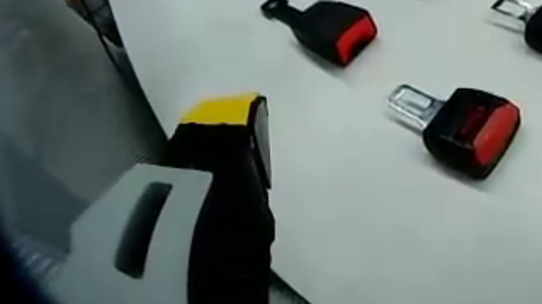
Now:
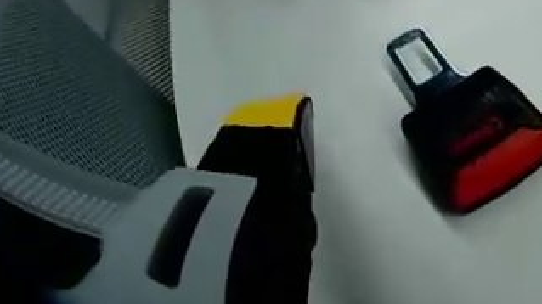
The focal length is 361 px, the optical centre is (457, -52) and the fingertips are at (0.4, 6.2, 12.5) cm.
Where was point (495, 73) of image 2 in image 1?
[465, 89]
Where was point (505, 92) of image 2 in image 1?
[477, 94]
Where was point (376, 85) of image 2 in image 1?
[385, 130]
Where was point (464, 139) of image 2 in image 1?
[465, 125]
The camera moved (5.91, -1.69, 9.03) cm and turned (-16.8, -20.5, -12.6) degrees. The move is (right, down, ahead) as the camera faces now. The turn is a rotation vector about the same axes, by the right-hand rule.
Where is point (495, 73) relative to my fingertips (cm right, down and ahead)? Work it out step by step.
In image 1: (465, 89)
Lens distortion: small
With the camera's turn undone = (465, 89) rotated by (16.8, 20.5, 12.6) degrees = (575, -6)
Disparity in x = 575 - 495 = 80 px
Pixels from centre = 575 - 457 = 118 px
Depth = (focal length * move right - pixels from centre * move ahead) / disparity = (361 * 5.91 - 118 * 9.03) / 80 = (2133.51 - 1065.54) / 80 = 1067.97 / 80 = 13.3 cm
Right of the camera: about 1.5 cm
Down from the camera: about 4.8 cm
Offset = (right, down, depth) - fingertips = (1.5, 4.8, 13.3) - (0.4, 6.2, 12.5) = (1.1, -1.4, 0.8) cm
Would the fingertips close on that exact spot? maybe
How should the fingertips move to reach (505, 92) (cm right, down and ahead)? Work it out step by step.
In image 1: (477, 94)
Lens distortion: small
With the camera's turn undone = (477, 94) rotated by (16.8, 20.5, 12.6) degrees = (586, 2)
Disparity in y = 2 - 92 = -90 px
Pixels from centre = 2 - (-52) = 54 px
Depth = (focal length * move down - pixels from centre * move ahead) / disparity = (361 * (-1.69) - 54 * 9.03) / (-90) = (-610.09 - 487.62) / (-90) = -1097.71 / (-90) = 12.2 cm
Right of the camera: about 1.7 cm
Down from the camera: about 5.2 cm
Offset = (right, down, depth) - fingertips = (1.7, 5.2, 12.2) - (0.4, 6.2, 12.5) = (1.3, -1.0, -0.3) cm
Would the fingertips close on that exact spot? yes
